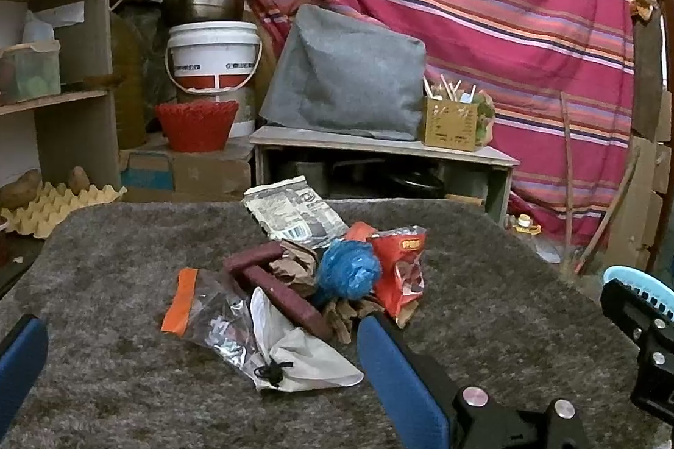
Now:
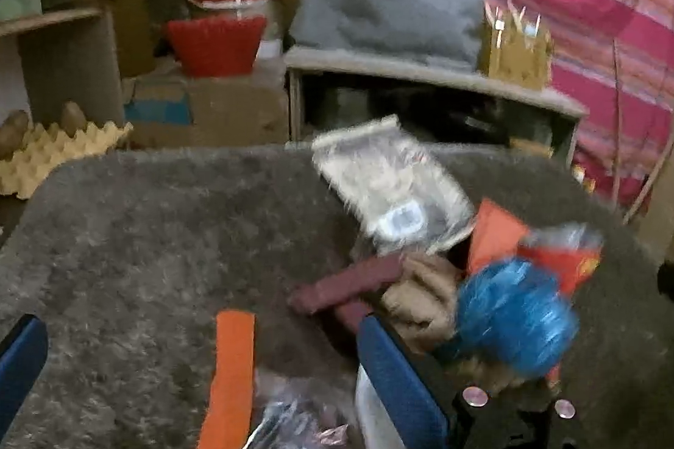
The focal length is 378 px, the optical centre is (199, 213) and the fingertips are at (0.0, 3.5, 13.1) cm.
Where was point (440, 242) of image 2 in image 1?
[320, 244]
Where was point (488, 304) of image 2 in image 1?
[326, 261]
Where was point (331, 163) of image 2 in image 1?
[252, 202]
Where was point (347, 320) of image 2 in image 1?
[251, 276]
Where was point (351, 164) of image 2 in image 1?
[265, 202]
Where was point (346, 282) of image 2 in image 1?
[247, 255]
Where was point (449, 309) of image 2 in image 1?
[309, 269]
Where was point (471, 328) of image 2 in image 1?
[320, 277]
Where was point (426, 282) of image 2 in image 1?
[298, 256]
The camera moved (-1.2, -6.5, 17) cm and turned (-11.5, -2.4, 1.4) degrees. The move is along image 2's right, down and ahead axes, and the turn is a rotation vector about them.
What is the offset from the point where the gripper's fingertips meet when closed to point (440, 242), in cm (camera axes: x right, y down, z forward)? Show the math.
In image 1: (320, 244)
Lens distortion: too large to triangulate
Depth by eye ~ 20.8 cm
Right of the camera ~ 15.6 cm
Down from the camera ~ 1.9 cm
From the fingertips = (right, down, depth) - fingertips = (15.6, 1.9, 20.8) - (0.0, 3.5, 13.1) = (15.6, -1.6, 7.7) cm
Is that point where the fingertips would close? no
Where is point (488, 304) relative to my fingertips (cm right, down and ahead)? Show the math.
In image 1: (326, 261)
Lens distortion: too large to triangulate
Depth by eye ~ 13.2 cm
Right of the camera ~ 13.3 cm
Down from the camera ~ 4.2 cm
From the fingertips = (right, down, depth) - fingertips = (13.3, 4.2, 13.2) - (0.0, 3.5, 13.1) = (13.3, 0.7, 0.1) cm
Is that point where the fingertips would close? no
